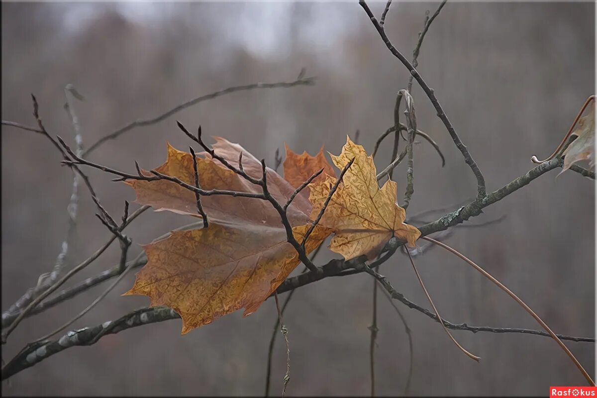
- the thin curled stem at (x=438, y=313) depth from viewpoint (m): 0.437
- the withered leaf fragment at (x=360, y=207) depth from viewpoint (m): 0.445
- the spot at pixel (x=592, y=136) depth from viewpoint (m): 0.382
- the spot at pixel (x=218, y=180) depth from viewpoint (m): 0.482
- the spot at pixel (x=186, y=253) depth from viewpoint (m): 0.455
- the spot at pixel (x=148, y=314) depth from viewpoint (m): 0.513
